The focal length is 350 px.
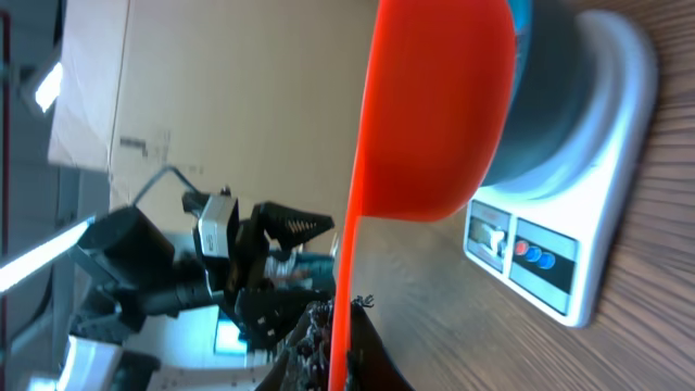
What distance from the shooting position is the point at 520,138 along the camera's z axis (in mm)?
211

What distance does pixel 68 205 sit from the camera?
241.1 centimetres

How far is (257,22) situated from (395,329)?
808 mm

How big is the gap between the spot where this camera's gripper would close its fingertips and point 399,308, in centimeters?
50.0

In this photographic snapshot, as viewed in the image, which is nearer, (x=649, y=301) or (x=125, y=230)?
(x=649, y=301)

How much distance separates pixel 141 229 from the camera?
31.9cm

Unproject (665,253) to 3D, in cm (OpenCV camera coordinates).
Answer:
(18.3, 3.4, 20.0)

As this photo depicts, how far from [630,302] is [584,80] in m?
0.138

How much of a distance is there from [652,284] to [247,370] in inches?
20.72

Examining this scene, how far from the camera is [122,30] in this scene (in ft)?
2.735

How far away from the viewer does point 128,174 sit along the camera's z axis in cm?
93.1

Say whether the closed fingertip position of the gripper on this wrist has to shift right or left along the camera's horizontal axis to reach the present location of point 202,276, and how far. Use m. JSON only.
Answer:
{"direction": "left", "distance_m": 0.140}

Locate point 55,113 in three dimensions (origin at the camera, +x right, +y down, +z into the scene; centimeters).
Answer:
(-69.3, -19.3, 83.8)

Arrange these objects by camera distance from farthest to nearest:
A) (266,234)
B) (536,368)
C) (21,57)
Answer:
(21,57), (266,234), (536,368)

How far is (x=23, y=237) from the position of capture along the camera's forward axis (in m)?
2.408

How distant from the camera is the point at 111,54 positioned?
842 mm

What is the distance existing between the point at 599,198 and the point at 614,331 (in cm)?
8.5

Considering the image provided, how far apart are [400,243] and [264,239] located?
0.300 m

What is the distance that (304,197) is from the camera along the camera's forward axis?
1050 millimetres

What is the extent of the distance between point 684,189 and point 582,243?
59 millimetres

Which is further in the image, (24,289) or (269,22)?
(24,289)

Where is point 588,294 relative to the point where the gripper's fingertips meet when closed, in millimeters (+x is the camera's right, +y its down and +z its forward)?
(158, 31, 132)

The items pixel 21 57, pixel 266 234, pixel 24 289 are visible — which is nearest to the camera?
pixel 266 234

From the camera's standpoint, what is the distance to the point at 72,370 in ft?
1.338

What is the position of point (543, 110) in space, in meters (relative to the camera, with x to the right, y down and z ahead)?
(0.116, -0.049, 0.204)

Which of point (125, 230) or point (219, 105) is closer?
point (125, 230)

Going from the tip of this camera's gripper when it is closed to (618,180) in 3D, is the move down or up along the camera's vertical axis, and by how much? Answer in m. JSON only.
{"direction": "up", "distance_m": 0.043}
